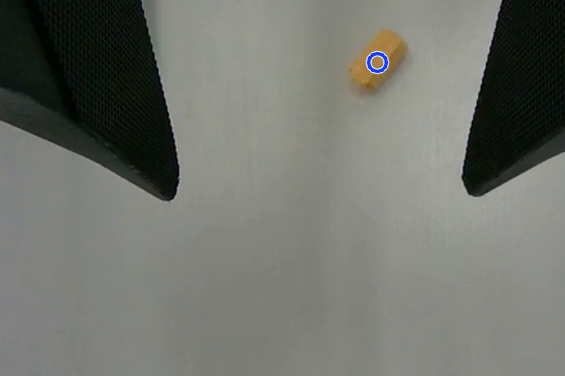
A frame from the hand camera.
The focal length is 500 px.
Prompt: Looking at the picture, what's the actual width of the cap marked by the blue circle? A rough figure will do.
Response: ~3 centimetres.

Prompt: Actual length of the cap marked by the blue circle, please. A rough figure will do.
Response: ~4 centimetres.

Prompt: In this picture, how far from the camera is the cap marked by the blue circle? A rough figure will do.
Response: ~35 centimetres.

